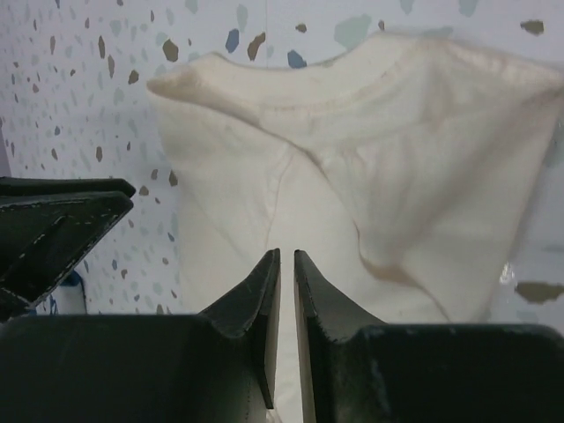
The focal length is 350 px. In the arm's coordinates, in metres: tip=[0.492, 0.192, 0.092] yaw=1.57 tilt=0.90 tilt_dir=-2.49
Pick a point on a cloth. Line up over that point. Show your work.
Cloth: pixel (386, 159)
Where the gripper would land: (361, 228)
Offset right in the image ≈ 0.013 m
Offset up in the image ≈ 0.041 m
Image right, in the arm's axes = (cos(yaw), sin(yaw)) = (cos(1.57), sin(1.57)) = (0.001, 1.000)
Image up, in the arm's axes = (-sin(yaw), cos(yaw)) = (-1.000, 0.001)
Move = offset right × image right + offset up × image up = 0.013 × (0.001, 1.000) + 0.041 × (-1.000, 0.001) = (-0.041, 0.013) m
Target = tip + move = (0.492, 0.192) + (-0.041, 0.013) = (0.451, 0.205) m
Distance to move = √((-0.041)² + 0.013²) = 0.043 m
Already lined up (within 0.02 m)? 0.043 ≥ 0.02, so no
